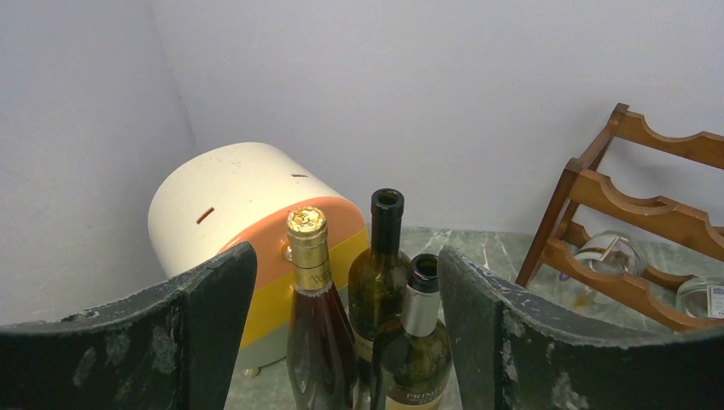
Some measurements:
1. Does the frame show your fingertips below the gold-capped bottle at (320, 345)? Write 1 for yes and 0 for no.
0.
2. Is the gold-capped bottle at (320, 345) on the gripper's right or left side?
Left.
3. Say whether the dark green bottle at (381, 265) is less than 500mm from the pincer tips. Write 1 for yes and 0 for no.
1
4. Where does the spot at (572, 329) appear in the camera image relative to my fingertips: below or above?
Below.
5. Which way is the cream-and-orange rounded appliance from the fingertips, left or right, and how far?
141mm left.
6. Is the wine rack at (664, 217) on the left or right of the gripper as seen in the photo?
Right.
